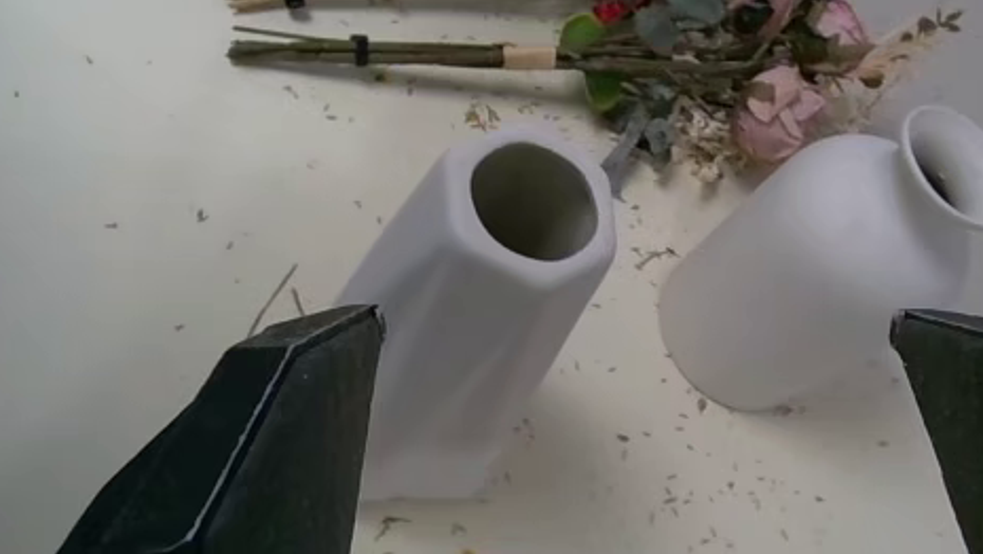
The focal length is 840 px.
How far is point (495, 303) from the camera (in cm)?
18.1
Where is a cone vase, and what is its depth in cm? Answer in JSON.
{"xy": [474, 311], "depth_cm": 18.4}
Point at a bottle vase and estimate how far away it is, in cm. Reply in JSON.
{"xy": [829, 261], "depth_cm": 27.5}
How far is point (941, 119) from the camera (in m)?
0.274
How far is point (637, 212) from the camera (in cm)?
38.6
